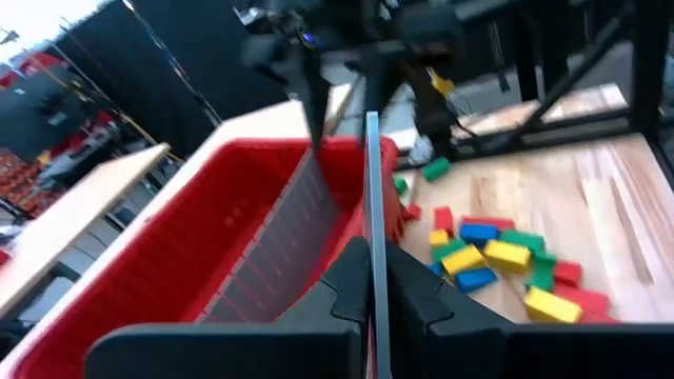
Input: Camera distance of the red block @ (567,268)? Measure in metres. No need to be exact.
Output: About 0.48 m from the camera.
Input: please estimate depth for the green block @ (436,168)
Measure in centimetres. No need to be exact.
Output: It's roughly 76 cm from the lens.
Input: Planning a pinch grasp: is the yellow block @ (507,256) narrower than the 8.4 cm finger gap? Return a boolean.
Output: True
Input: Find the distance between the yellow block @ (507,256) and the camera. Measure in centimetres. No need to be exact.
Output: Roughly 53 cm from the viewpoint.
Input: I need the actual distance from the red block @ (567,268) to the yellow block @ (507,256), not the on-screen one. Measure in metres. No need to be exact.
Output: Estimated: 0.08 m.
